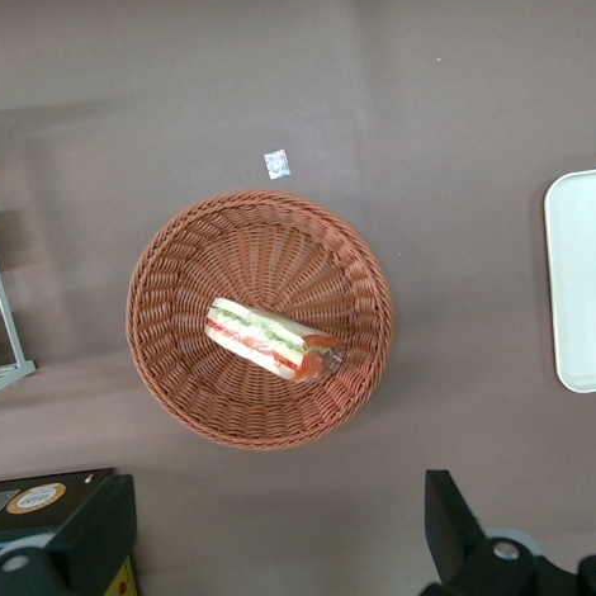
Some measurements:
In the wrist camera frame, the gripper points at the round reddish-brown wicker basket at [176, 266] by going up.
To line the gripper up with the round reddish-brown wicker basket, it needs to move 14.3cm left.
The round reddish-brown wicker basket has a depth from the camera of 56.9cm.
